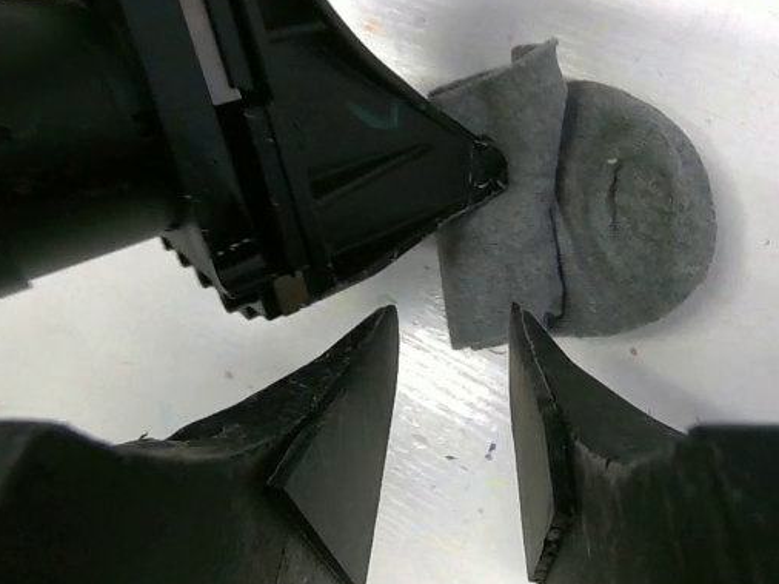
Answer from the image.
Query: Report the depth value at the grey sock near (636, 222). Report lengths in millimetres.
Result: 196 millimeters
Query: How wide is the grey sock near (636, 222) from the gripper's point of view (millimetres)?
Result: 50 millimeters
Query: Figure out the length of the grey sock near (636, 222). Report lengths in millimetres.
Result: 74 millimeters
